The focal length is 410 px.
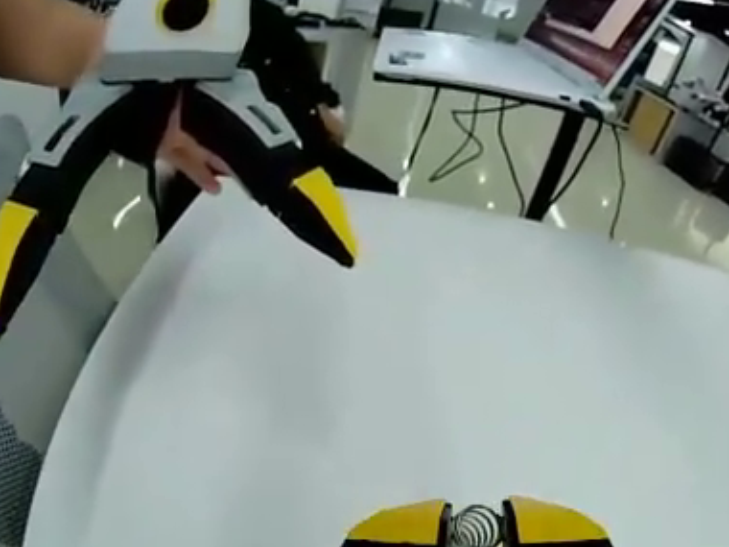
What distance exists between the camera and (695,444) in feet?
0.670

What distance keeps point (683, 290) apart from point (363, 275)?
14.52 inches

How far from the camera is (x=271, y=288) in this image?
299 millimetres

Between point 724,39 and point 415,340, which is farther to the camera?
point 724,39

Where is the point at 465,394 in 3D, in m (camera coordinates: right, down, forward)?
(0.061, 0.075, 0.238)

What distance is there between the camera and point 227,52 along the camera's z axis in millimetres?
174

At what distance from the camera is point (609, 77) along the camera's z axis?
0.342 metres

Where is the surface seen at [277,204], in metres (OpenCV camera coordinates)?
(-0.042, -0.032, 0.186)

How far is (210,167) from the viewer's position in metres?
0.256

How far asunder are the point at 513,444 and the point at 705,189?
488.1 cm

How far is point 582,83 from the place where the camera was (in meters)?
0.386

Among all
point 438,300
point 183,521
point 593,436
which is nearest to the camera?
point 183,521

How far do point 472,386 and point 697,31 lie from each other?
610.6cm

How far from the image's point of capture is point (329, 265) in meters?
0.327

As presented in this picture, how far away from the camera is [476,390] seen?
0.791ft

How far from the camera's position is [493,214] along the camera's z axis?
0.427m

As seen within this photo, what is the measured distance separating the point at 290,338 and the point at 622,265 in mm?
356

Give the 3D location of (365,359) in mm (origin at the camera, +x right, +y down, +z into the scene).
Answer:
(0, 54, 254)

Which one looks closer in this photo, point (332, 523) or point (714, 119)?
point (332, 523)

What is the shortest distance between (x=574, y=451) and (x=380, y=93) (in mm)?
3607

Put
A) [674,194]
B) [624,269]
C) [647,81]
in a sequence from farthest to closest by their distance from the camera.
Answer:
[647,81]
[674,194]
[624,269]

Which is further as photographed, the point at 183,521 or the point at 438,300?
the point at 438,300

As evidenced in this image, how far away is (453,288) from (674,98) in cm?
524.4
